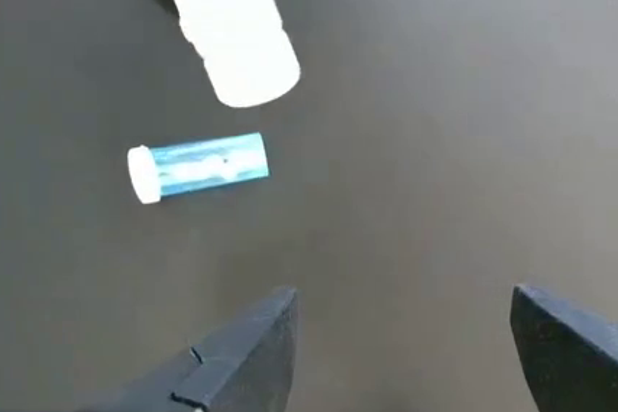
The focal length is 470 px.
[request] Suppose the planner mirrors the frame horizontally. Which side, right or left, holds the white cap at (141, 162)?
[reply] right
[request] Left or right: which direction should I push the white cap at (141, 162) to close its gap with the photo's centre line?
[reply] right
